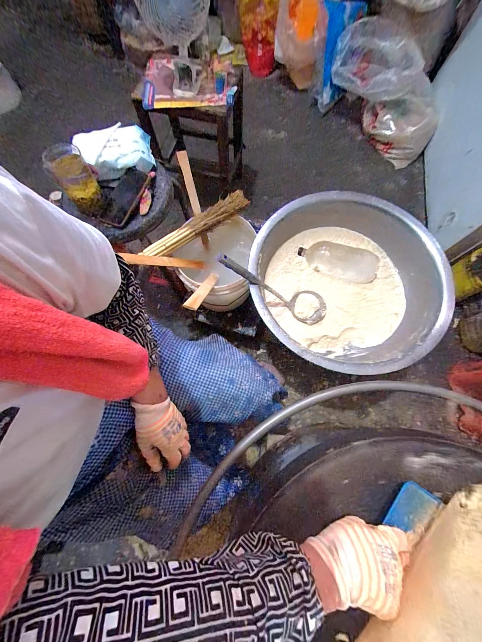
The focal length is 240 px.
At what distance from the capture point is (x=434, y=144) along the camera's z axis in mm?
1166

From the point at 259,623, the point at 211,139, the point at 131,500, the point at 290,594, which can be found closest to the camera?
the point at 259,623

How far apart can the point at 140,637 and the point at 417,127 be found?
1.836 metres

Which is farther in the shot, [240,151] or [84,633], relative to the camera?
[240,151]

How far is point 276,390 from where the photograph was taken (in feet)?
1.707

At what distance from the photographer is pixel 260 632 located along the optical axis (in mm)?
220

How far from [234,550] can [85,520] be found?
0.267m

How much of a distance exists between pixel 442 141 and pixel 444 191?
273 millimetres

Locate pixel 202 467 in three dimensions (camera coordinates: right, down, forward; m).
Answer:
(-0.085, 0.327, 0.539)

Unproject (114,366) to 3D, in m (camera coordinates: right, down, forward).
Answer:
(-0.136, 0.049, 0.260)

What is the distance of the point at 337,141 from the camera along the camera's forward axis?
4.556 ft

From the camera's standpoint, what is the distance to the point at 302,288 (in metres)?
0.755

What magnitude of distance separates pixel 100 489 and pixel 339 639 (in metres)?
0.385

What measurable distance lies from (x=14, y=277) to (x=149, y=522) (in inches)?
18.90

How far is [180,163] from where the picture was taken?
2.159 ft

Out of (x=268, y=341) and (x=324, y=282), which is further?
(x=268, y=341)

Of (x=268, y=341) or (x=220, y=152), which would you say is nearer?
(x=268, y=341)

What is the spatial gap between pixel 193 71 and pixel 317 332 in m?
0.985

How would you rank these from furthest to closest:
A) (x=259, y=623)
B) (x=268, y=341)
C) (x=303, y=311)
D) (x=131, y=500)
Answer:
(x=268, y=341) → (x=303, y=311) → (x=131, y=500) → (x=259, y=623)

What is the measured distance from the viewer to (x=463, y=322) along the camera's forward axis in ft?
3.168

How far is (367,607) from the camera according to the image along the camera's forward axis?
27.6cm

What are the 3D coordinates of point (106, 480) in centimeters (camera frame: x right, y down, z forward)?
(-23.4, 27.9, 42.2)

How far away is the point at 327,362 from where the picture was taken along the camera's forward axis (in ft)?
1.921
